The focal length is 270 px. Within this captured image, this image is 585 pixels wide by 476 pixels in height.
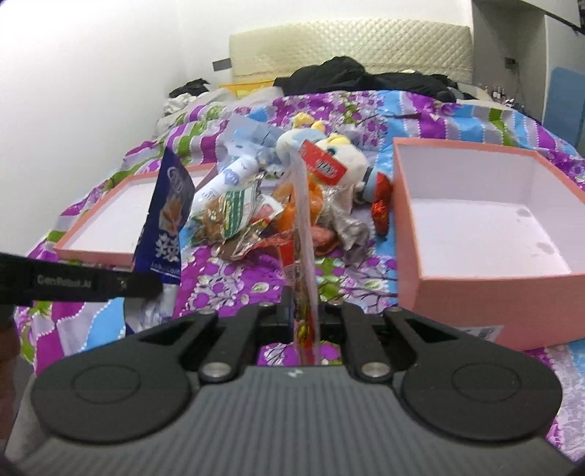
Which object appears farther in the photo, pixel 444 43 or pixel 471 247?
pixel 444 43

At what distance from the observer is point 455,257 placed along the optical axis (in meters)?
0.343

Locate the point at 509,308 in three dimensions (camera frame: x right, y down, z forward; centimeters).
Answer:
(17.5, 6.7, 16.6)

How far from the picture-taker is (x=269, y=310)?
10.0 cm

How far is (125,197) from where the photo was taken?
655 millimetres

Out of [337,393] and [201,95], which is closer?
[337,393]

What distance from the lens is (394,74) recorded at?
96.8 centimetres

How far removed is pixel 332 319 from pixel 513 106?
2.200 metres

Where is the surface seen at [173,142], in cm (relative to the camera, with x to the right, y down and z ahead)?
(-43.2, -29.6, 85.2)

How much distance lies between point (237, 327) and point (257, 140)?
61.6 centimetres

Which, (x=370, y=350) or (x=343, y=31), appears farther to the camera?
(x=343, y=31)

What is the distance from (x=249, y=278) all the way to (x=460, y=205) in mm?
400

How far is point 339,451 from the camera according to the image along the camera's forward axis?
3.3 cm

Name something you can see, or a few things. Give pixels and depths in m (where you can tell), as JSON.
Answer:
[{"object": "red packet", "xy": [304, 234]}, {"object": "deeper pink box", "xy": [486, 220], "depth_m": 0.399}, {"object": "blue packet", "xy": [166, 220], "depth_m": 0.190}, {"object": "plush toy", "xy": [340, 157], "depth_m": 0.442}]

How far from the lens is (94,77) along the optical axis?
3.462 ft

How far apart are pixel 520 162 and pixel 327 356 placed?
1.606ft

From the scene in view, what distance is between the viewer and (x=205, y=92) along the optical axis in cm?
183.9

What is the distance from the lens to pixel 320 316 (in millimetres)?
99
